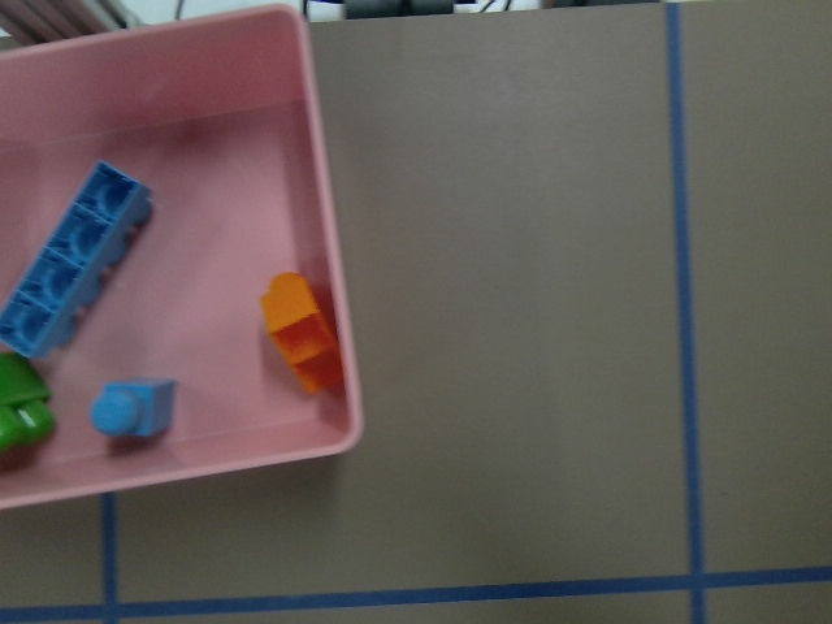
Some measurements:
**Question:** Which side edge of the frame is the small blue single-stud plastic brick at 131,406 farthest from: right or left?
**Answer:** Right.

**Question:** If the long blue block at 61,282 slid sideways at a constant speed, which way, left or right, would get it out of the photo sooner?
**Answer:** Left.

